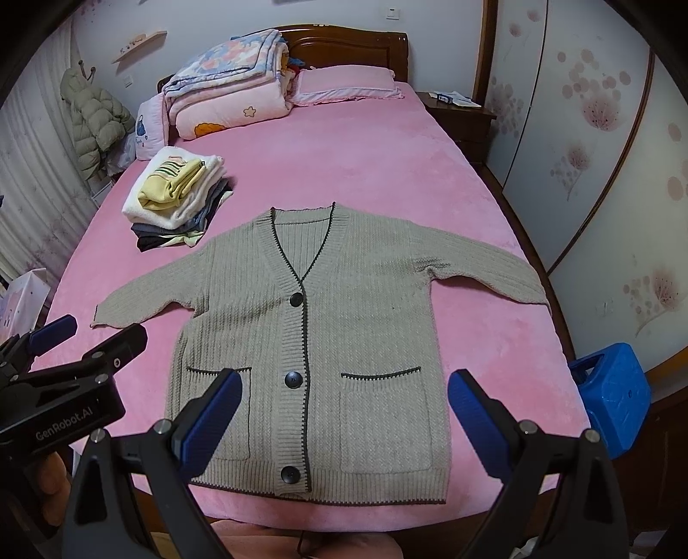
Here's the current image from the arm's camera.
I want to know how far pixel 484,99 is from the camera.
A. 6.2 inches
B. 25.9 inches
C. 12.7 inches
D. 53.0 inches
D.
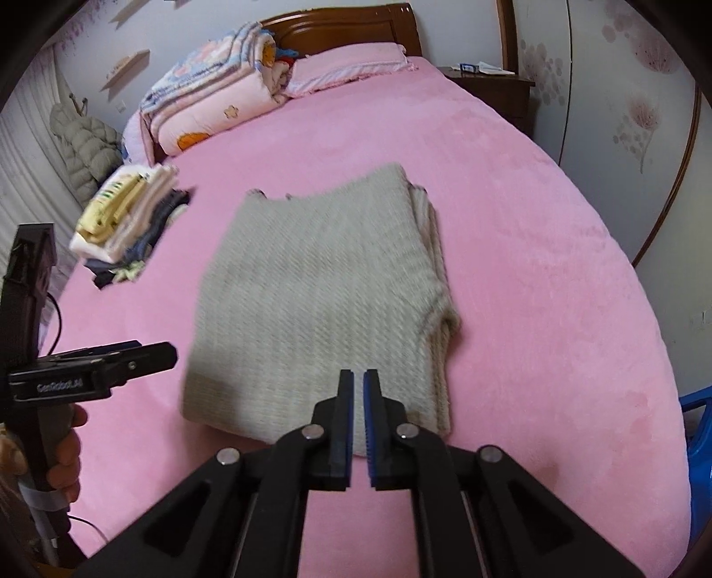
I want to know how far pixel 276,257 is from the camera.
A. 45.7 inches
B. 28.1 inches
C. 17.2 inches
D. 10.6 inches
D.
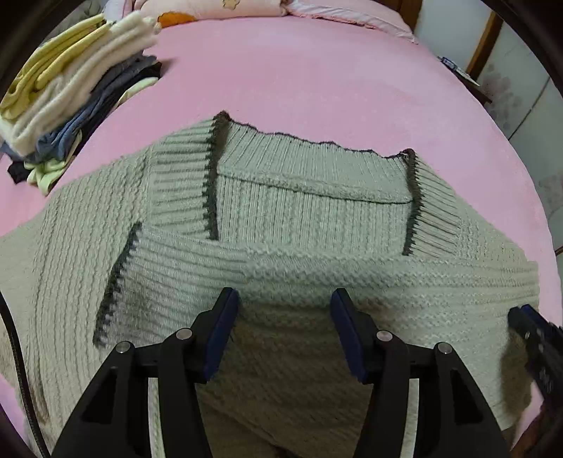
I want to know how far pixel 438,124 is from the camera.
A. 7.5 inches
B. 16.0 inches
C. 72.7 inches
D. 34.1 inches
A.
